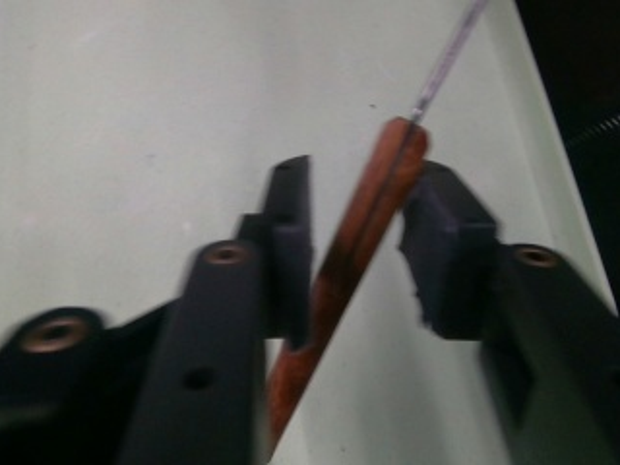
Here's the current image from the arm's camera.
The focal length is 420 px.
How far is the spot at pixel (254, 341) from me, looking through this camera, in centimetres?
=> 6.2 centimetres.
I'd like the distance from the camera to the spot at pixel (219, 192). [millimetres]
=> 188 millimetres.
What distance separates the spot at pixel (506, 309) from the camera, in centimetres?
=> 7.5 centimetres.
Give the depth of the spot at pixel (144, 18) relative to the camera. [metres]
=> 0.217 metres.
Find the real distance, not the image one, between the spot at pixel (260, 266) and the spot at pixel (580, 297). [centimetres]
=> 5.5 centimetres.
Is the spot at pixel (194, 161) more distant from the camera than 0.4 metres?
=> No.
